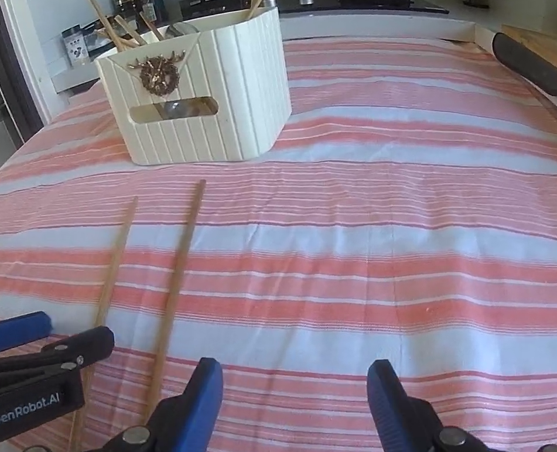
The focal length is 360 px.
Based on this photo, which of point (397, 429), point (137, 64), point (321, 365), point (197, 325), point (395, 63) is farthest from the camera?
point (395, 63)

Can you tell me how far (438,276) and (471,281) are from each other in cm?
2.1

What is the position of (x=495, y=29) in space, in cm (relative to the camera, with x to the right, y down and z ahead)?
(42.0, -40.9, 54.3)

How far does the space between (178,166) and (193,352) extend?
0.664ft

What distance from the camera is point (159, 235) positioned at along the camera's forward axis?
26.3cm

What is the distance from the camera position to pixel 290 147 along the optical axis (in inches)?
12.98

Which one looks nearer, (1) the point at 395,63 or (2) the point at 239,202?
(2) the point at 239,202

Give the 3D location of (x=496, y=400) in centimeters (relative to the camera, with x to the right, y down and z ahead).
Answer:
(10.4, 8.0, 13.2)

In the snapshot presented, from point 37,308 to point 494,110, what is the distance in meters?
0.50

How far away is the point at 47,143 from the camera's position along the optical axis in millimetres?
497

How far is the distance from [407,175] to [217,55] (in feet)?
0.58

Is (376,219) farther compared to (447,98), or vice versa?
(447,98)

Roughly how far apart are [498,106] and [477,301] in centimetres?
31.4

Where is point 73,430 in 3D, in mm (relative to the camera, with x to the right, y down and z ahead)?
(-114, 107, 149)

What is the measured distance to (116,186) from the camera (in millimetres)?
335

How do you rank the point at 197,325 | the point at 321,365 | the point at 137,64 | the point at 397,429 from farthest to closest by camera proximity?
the point at 137,64
the point at 197,325
the point at 321,365
the point at 397,429

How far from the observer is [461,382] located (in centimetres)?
14.3

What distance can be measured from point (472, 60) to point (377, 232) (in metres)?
0.50

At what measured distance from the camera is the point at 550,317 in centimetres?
15.9

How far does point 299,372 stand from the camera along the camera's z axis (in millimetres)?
166

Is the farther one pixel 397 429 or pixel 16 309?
pixel 16 309

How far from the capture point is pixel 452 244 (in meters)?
0.21

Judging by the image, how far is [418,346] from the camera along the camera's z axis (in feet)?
0.54
